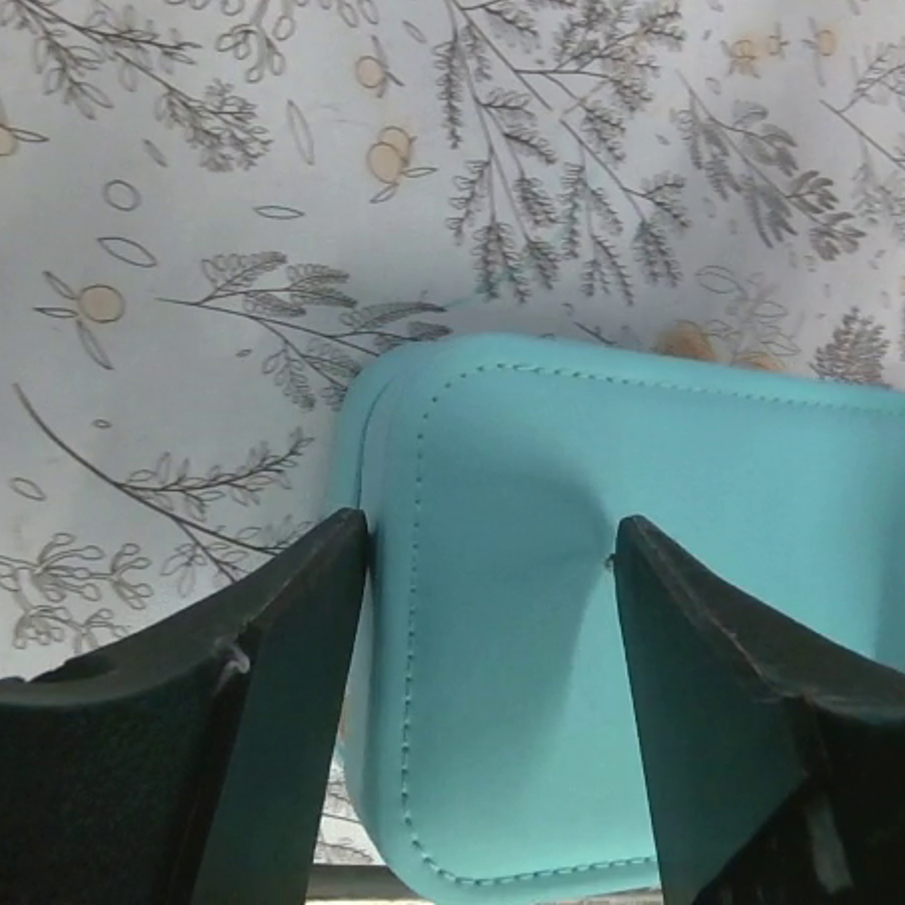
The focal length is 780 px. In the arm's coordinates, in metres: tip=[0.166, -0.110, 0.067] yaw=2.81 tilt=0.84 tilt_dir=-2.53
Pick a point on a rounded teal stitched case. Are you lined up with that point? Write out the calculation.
Rounded teal stitched case: pixel (494, 456)
Where the gripper would land if lowered vertically: (481, 533)
Gap right in the image ~ 0.001 m
Gap up in the image ~ 0.016 m
Image right, in the arm's axes = (cos(yaw), sin(yaw)) = (cos(2.81), sin(2.81)) = (-0.946, 0.326)
Image up, in the arm's axes = (-sin(yaw), cos(yaw)) = (-0.326, -0.946)
Move = gap right * image right + gap up * image up = 0.001 * (-0.946, 0.326) + 0.016 * (-0.326, -0.946) = (-0.006, -0.015) m
Target = tip + move = (0.166, -0.110) + (-0.006, -0.015) = (0.160, -0.125) m
Distance to move = sqrt((-0.006)**2 + (-0.015)**2) = 0.016 m
Lined up (within 0.02 m)? 0.016 < 0.02, so yes
